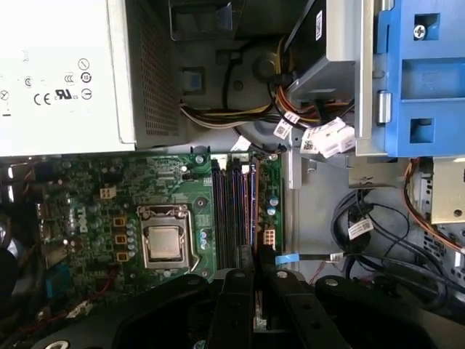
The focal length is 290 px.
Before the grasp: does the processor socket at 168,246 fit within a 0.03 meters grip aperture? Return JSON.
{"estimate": false}
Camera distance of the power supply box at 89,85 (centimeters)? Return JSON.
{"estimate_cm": 13.5}
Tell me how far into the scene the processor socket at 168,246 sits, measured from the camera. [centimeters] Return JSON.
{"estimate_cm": 28.9}
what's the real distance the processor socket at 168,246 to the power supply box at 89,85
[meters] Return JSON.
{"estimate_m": 0.192}
